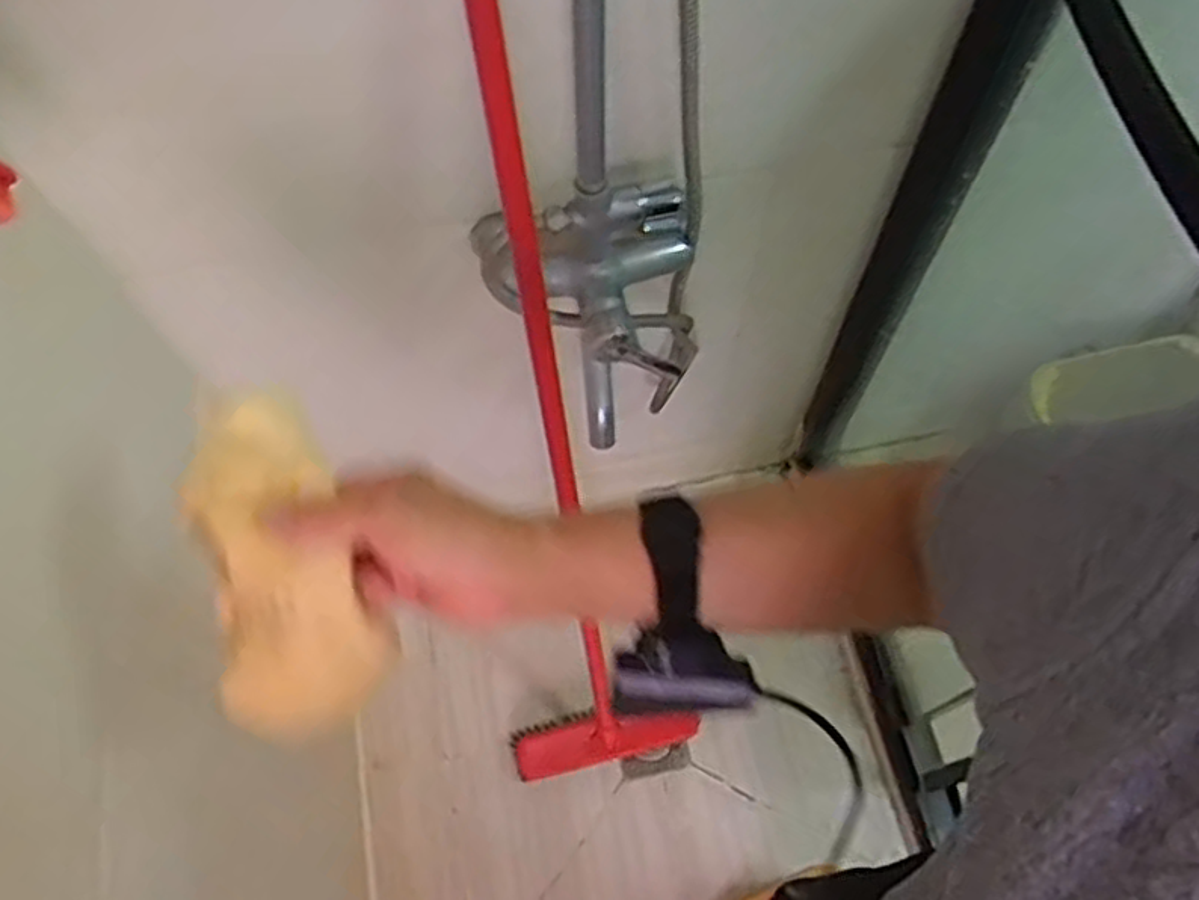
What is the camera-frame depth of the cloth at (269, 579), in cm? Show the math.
Opposite edges: (254, 393), (321, 731)
Real size across the view ≈ 17.4 cm
Size in the image = √((321 - 254)² + (731 - 393)²) = 345 px
Focal length ≈ 920 px
Distance from the camera = focal length · real size / size in the image = 920 · 17.4 / 345 = 46.4 cm
